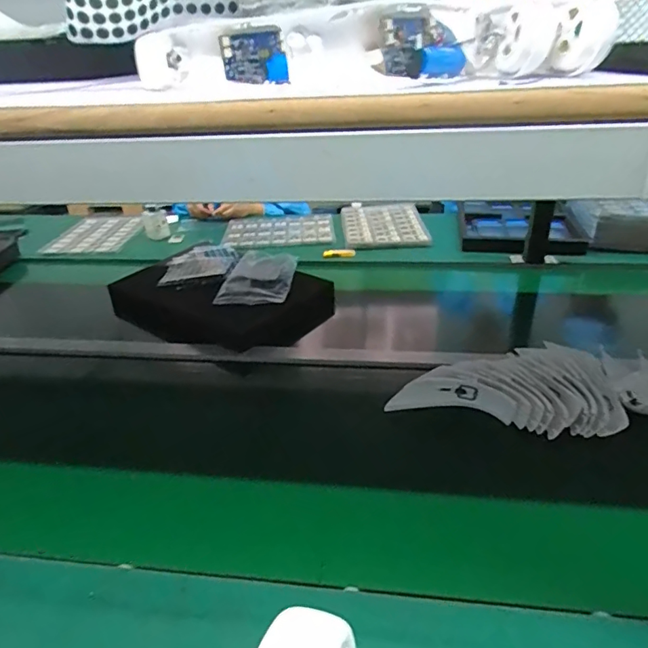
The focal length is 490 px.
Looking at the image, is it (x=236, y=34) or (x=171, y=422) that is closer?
(x=236, y=34)

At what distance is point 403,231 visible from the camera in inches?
57.45

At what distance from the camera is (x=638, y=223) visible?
126.7 cm

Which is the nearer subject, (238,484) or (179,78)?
(179,78)

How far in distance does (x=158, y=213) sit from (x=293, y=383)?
86.6cm

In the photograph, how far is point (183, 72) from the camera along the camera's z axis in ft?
1.432

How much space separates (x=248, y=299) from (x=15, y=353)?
47.0cm

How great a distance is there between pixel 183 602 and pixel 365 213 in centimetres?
132.4

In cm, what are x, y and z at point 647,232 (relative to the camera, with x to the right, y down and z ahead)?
(84.5, -24.0, 128.2)

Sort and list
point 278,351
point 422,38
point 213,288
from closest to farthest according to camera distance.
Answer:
point 422,38 → point 278,351 → point 213,288

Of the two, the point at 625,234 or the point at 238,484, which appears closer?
the point at 238,484

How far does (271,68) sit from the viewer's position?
0.410m

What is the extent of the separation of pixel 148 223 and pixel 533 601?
1.371 m

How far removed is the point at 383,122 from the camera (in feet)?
0.927

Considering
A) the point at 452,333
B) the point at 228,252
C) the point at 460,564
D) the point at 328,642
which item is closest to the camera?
the point at 328,642

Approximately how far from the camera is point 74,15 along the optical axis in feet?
2.577

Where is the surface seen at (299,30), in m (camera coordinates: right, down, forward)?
(-0.016, -0.193, 0.323)

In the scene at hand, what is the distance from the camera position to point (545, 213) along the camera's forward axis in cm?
121.8

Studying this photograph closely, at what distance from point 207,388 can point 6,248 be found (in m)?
0.890

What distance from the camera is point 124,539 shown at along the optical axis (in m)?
0.605

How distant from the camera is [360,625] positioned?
1.503ft

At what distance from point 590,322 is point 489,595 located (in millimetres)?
1516

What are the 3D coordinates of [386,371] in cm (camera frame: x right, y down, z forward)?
(10.8, 8.2, 85.8)
